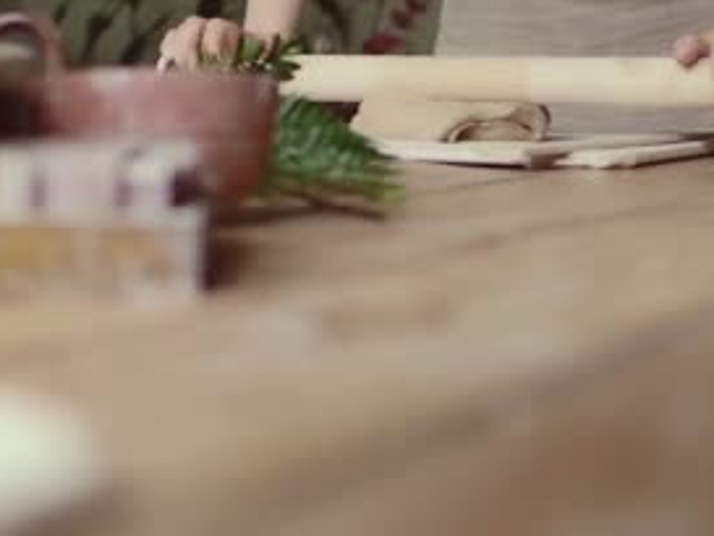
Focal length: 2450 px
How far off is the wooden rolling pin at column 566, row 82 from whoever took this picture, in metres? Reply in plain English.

From the lens, the wooden rolling pin at column 566, row 82 is about 1.585 m away.

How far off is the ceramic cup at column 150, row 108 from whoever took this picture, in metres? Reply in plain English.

From the lens, the ceramic cup at column 150, row 108 is about 1.143 m away.

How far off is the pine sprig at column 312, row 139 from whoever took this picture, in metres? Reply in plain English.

From the lens, the pine sprig at column 312, row 139 is about 1.304 m away.

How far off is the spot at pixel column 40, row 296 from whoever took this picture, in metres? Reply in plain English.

From the lens, the spot at pixel column 40, row 296 is about 0.928 m away.

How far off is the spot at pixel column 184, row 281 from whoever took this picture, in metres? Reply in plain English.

From the lens, the spot at pixel column 184, row 281 is about 0.935 m away.

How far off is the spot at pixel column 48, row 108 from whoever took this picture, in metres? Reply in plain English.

From the lens, the spot at pixel column 48, row 108 is about 1.147 m away.

